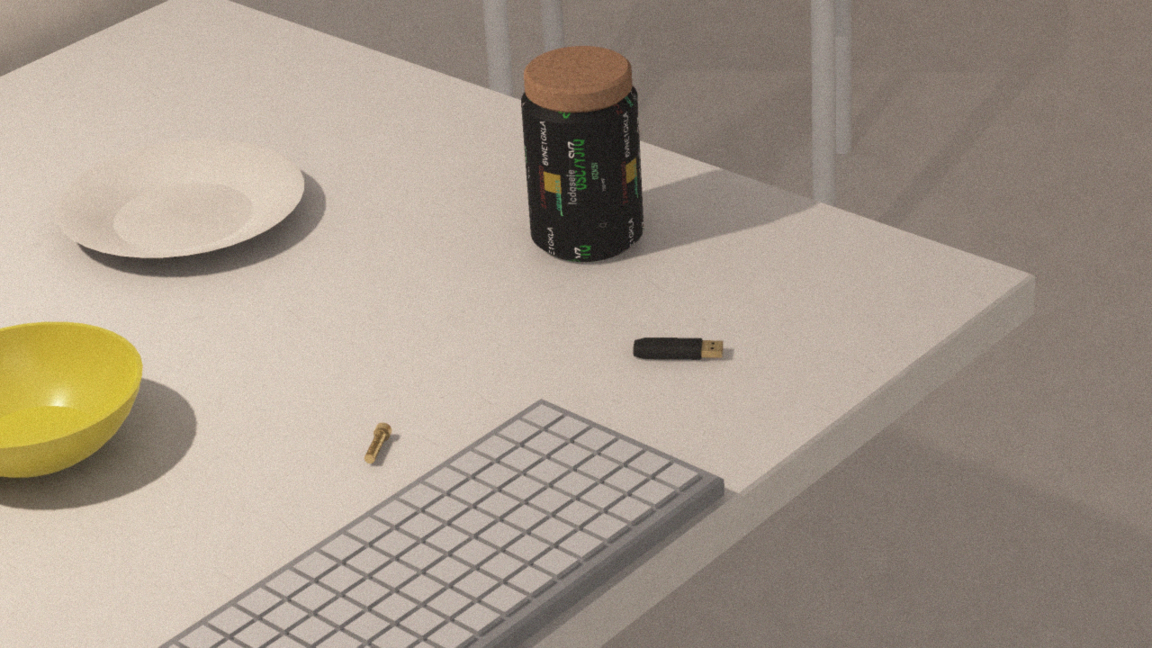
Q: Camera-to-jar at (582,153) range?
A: roughly 1.54 m
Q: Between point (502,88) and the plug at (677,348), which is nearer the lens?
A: the plug at (677,348)
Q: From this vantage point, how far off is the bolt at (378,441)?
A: roughly 1.42 m
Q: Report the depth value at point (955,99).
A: roughly 3.57 m
